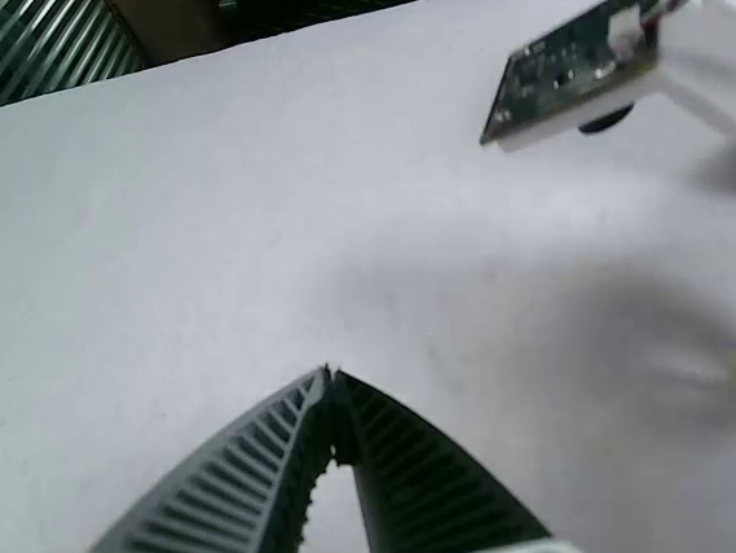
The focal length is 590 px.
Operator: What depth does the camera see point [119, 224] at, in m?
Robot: 0.315
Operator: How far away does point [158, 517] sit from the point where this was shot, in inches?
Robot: 3.5
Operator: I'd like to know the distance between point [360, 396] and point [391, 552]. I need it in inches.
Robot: 1.6
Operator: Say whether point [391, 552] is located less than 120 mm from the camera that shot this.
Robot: yes
